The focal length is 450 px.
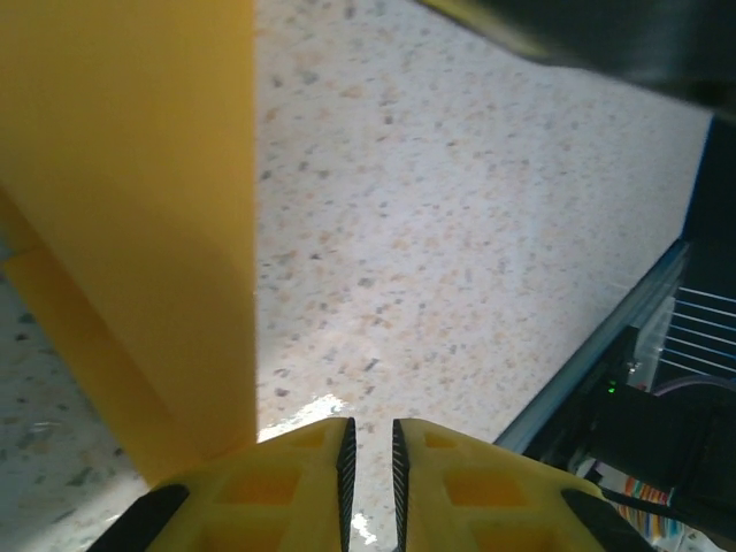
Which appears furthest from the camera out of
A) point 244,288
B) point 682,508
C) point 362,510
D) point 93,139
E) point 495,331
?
point 682,508

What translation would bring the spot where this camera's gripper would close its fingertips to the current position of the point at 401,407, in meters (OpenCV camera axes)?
(0.011, 0.013, 0.067)

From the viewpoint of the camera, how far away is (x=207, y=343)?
0.084 m

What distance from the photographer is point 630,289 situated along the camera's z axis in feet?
1.248

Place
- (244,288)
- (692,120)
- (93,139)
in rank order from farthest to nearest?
(692,120)
(244,288)
(93,139)

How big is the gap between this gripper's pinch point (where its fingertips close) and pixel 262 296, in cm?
4.0

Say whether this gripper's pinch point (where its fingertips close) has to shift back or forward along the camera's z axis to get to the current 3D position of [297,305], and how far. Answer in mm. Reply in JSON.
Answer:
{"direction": "forward", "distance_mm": 18}

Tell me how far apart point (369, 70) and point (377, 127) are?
0.014 meters

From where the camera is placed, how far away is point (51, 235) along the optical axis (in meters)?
0.063

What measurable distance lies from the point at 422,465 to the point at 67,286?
0.062 metres

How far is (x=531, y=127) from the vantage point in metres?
0.175

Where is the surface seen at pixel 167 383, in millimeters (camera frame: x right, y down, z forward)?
(-37, 20, 82)

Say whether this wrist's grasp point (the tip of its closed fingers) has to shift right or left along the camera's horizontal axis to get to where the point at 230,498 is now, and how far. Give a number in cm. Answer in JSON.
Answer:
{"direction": "left", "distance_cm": 2.1}

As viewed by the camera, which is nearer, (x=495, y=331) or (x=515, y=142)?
(x=515, y=142)

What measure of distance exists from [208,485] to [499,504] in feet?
0.142

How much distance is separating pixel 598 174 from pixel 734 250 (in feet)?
1.338

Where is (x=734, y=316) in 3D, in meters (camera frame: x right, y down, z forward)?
(0.445, 0.050, 0.538)

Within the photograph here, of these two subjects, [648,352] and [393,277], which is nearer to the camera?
[393,277]

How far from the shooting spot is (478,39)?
0.136 meters

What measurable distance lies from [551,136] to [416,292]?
0.324 feet

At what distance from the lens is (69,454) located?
0.265ft

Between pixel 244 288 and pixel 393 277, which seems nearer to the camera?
pixel 244 288

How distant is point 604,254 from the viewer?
295mm

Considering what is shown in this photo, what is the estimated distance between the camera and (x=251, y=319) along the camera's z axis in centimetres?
9.2

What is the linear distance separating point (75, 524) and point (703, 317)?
0.677 meters

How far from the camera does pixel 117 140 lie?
0.063 m

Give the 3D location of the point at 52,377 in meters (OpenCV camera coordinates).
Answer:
(-0.054, 0.017, 0.075)
